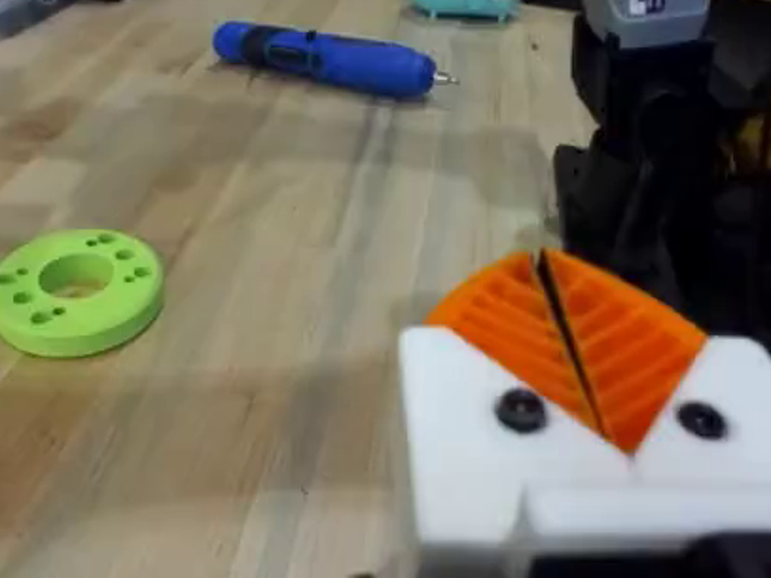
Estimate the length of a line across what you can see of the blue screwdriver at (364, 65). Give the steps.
True span: about 23.4 cm
Edges: (212, 43), (455, 79)
Span in the image = sqrt((455 - 212)^2 + (79 - 43)^2) = 246 px
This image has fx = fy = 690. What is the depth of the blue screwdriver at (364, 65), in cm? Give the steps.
Depth = focal length * true span / span in the image = 690 * 23.4 / 246 = 65.6 cm
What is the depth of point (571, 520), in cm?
8.4
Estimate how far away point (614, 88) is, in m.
0.407
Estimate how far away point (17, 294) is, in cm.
35.7
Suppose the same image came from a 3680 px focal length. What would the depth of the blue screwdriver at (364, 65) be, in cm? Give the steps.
Depth = focal length * true span / span in the image = 3680 * 23.4 / 246 = 350.0 cm
